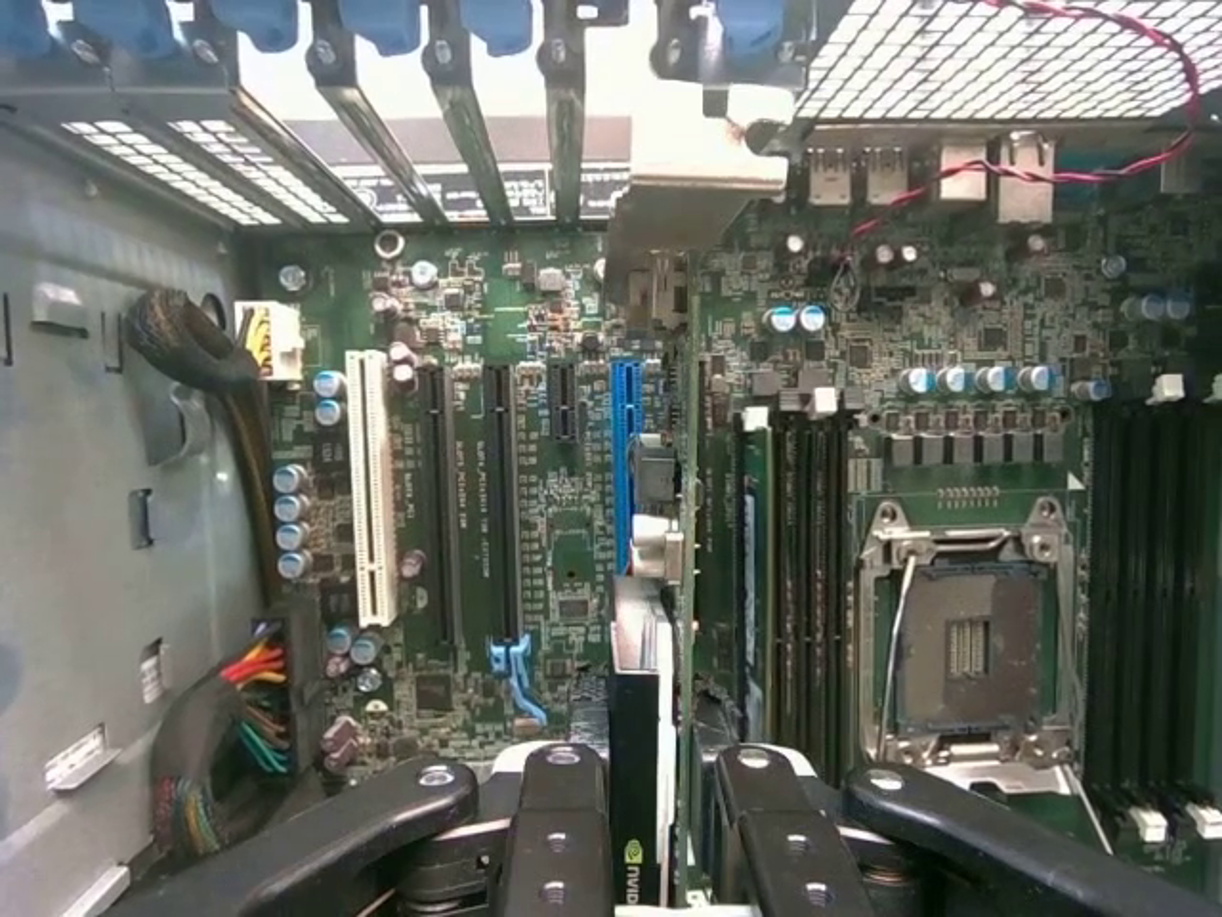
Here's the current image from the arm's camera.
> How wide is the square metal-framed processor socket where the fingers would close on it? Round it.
approx. 8 cm
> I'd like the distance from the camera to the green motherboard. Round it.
approx. 25 cm
